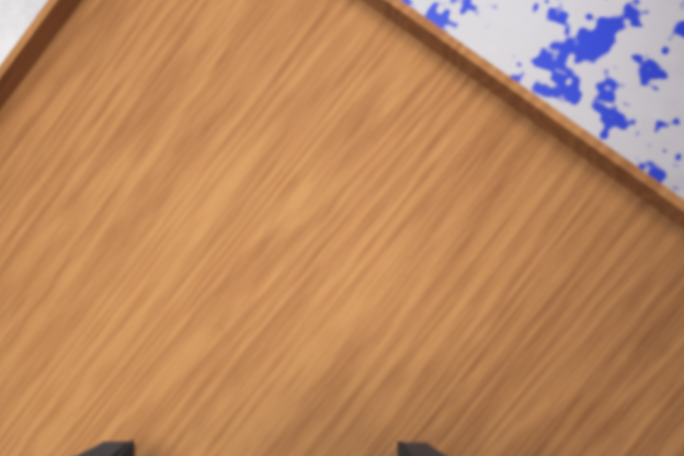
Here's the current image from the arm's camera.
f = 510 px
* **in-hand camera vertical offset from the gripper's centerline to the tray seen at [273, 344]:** Up by 1.0 in
